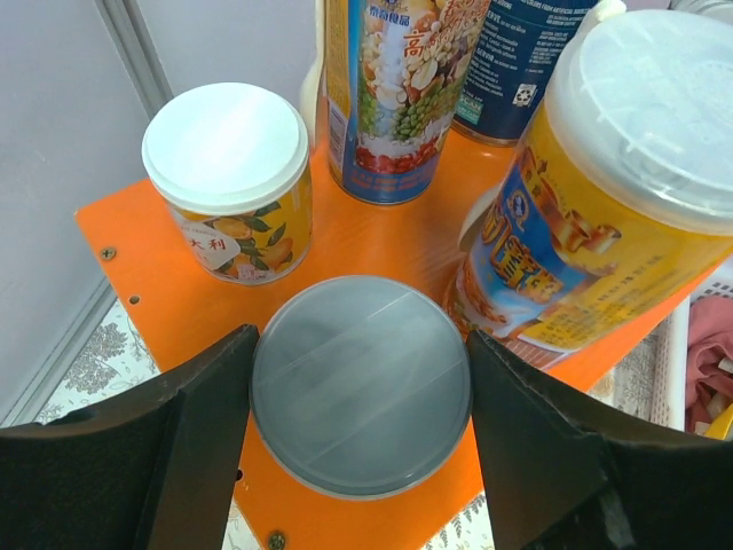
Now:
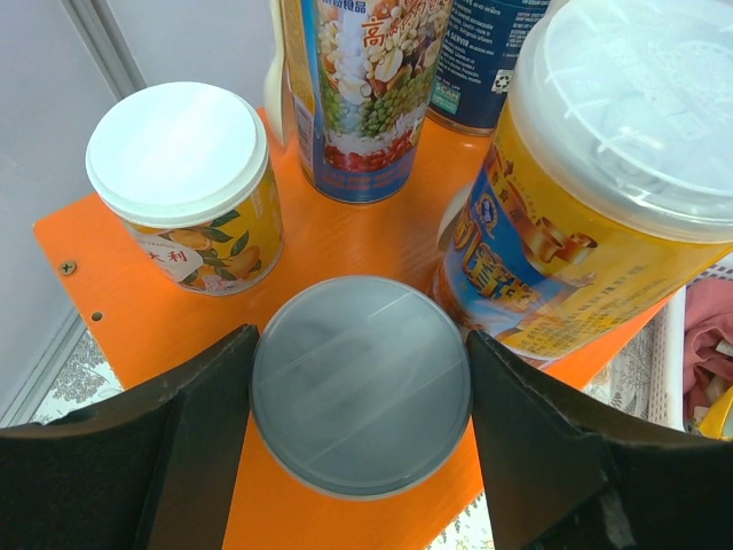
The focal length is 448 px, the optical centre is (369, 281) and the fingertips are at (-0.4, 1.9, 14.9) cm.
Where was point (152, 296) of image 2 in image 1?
[187, 283]
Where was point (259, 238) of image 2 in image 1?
[293, 231]
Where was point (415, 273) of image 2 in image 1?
[436, 271]
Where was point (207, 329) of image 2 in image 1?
[234, 318]
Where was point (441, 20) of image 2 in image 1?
[473, 35]
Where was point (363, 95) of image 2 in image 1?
[399, 101]
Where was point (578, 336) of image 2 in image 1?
[595, 327]
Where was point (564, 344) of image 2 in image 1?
[581, 335]
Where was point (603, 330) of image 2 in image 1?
[618, 322]
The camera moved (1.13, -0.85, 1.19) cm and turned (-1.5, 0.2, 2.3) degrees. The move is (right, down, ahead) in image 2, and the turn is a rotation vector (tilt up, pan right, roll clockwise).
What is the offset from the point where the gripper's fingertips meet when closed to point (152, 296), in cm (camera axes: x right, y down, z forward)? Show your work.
Same point in image 1: (187, 283)
Lens distortion: small
Corrected for the turn = (187, 283) rotated by (1.5, -0.2, -2.3) degrees = (185, 279)
Disparity in x = 185 - 152 = 33 px
Pixels from centre = 185 - 369 = -184 px
Depth = (focal length * move right - pixels from centre * move ahead) / disparity = (448 * 1.13 - (-184) * 1.19) / 33 = (506.24 - (-218.96)) / 33 = 725.2 / 33 = 22.0 cm
Right of the camera = (x - centre x) * depth / focal length = (152 - 369) * 22.0 / 448 = -10.7 cm
Down from the camera = (y - centre y) * depth / focal length = (296 - 281) * 22.0 / 448 = 0.7 cm
Offset = (right, down, depth) - fingertips = (-10.7, 0.7, 22.0) - (-0.4, 1.9, 14.9) = (-10.3, -1.2, 7.1) cm
Is that point where the fingertips would close? no
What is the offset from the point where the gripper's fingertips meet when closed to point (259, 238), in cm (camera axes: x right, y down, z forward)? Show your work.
Same point in image 1: (293, 231)
Lens distortion: small
Corrected for the turn = (293, 231) rotated by (1.5, -0.2, -2.3) degrees = (289, 222)
Disparity in x = 289 - 259 = 30 px
Pixels from centre = 289 - 369 = -80 px
Depth = (focal length * move right - pixels from centre * move ahead) / disparity = (448 * 1.13 - (-80) * 1.19) / 30 = (506.24 - (-95.2)) / 30 = 601.44 / 30 = 20.0 cm
Right of the camera = (x - centre x) * depth / focal length = (259 - 369) * 20.0 / 448 = -4.9 cm
Down from the camera = (y - centre y) * depth / focal length = (238 - 281) * 20.0 / 448 = -1.9 cm
Offset = (right, down, depth) - fingertips = (-4.9, -1.9, 20.0) - (-0.4, 1.9, 14.9) = (-4.5, -3.8, 5.1) cm
Is that point where the fingertips would close? no
